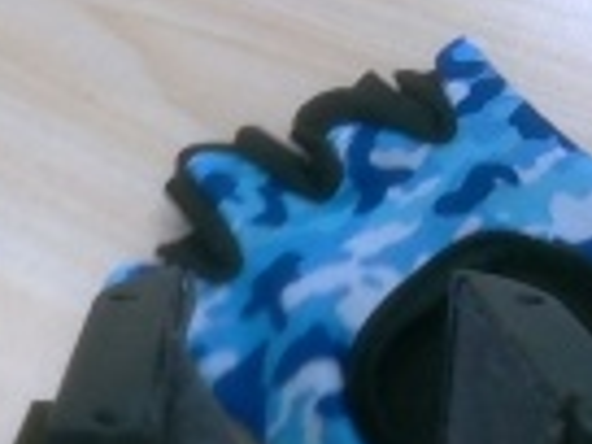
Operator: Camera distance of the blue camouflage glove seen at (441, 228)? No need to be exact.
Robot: ~17 centimeters
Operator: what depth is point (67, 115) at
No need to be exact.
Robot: ~20 centimeters
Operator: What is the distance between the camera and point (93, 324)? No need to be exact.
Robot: ~9 centimeters
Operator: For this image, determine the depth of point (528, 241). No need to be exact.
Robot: ~17 centimeters
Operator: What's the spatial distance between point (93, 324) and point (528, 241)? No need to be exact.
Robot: ~10 centimeters
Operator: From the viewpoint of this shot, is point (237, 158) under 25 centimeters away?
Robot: Yes
